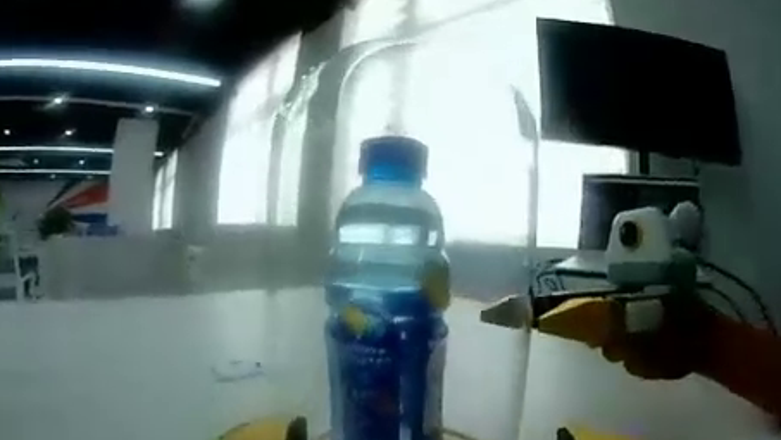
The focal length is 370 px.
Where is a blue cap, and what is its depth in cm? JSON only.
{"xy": [388, 157], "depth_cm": 18.7}
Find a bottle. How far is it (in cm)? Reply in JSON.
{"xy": [388, 264], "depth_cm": 17.9}
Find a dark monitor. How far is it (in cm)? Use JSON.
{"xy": [626, 88], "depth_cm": 82.1}
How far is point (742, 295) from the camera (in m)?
0.857
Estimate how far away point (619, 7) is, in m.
1.016
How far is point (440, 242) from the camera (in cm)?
19.5
